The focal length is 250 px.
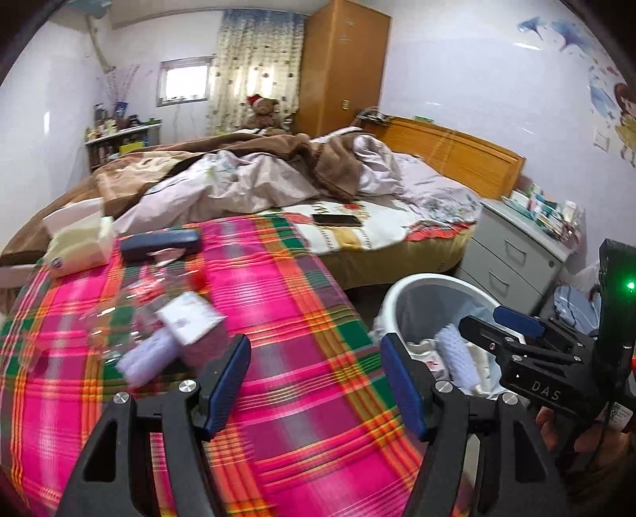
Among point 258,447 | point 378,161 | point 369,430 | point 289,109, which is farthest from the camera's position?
point 289,109

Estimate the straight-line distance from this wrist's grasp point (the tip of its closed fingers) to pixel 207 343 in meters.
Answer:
0.084

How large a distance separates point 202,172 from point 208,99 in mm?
2093

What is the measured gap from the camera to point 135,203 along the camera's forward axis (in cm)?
45.7

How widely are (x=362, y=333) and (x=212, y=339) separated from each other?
168 millimetres

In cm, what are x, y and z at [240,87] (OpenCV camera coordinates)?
(-74.3, -188.0, 185.8)

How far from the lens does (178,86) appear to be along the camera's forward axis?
166.5cm

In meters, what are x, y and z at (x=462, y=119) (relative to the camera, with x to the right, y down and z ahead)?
(0.910, -0.951, 1.070)

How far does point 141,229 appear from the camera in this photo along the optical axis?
1.510ft

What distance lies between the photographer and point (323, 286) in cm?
32.5

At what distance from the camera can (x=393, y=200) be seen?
1.059 metres

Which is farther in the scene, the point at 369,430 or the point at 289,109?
the point at 289,109

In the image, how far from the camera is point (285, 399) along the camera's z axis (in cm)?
19.4

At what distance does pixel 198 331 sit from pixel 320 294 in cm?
18.0

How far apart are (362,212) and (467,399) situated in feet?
2.774

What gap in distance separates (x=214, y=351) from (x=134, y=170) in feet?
3.986

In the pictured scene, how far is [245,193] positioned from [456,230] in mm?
791

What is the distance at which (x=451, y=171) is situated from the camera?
3.757 feet

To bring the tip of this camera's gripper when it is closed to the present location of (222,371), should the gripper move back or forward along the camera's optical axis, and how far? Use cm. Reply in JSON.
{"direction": "back", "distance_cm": 4.6}

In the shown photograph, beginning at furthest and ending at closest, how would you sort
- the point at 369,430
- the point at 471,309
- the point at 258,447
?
the point at 471,309 → the point at 369,430 → the point at 258,447

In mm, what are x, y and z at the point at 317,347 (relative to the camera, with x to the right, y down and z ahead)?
(3, 75, 245)

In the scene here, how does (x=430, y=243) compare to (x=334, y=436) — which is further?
(x=430, y=243)

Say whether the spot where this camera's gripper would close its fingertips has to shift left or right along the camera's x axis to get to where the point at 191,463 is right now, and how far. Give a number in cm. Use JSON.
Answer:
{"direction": "left", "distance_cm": 3.1}

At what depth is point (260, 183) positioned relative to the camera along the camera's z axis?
739 mm

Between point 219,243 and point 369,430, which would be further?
point 219,243

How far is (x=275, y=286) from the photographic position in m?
0.313

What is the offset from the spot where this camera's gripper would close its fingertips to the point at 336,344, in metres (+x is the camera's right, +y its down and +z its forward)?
(0.023, 0.040, 0.120)
